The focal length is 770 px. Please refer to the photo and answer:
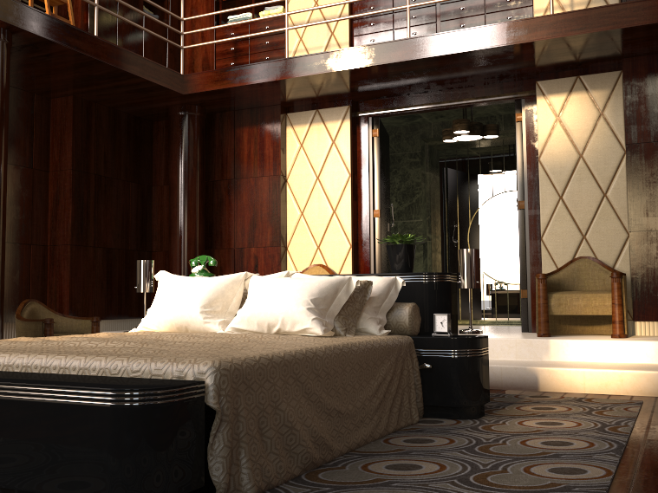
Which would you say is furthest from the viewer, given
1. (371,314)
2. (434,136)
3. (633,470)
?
(434,136)

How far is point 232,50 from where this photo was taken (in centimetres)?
697

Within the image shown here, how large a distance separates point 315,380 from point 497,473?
0.62m

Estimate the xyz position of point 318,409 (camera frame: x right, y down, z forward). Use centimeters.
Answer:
(-3, 52, 248)

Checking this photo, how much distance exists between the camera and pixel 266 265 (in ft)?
21.4

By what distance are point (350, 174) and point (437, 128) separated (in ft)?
5.74

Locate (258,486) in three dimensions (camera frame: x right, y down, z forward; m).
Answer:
(-0.19, 0.64, 2.06)

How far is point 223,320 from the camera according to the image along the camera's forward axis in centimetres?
339

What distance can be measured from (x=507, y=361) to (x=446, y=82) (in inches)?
90.1

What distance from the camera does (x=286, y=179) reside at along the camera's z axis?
21.7ft

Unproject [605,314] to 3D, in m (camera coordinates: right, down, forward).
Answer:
(1.79, 0.44, 5.06)

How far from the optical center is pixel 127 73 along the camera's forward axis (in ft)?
18.3

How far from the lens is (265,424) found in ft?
7.08

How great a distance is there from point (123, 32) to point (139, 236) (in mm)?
1784

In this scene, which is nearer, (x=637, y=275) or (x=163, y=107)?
(x=637, y=275)

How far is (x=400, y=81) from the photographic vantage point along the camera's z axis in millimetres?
5935

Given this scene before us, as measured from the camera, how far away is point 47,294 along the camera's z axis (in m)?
6.13

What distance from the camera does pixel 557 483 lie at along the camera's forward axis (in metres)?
2.22

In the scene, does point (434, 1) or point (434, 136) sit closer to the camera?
point (434, 1)

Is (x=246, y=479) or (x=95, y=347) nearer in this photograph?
(x=246, y=479)

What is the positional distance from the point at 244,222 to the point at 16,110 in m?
2.05

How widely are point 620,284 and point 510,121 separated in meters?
2.84

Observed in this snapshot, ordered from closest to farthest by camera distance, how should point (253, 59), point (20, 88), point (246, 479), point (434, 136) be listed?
point (246, 479), point (20, 88), point (253, 59), point (434, 136)
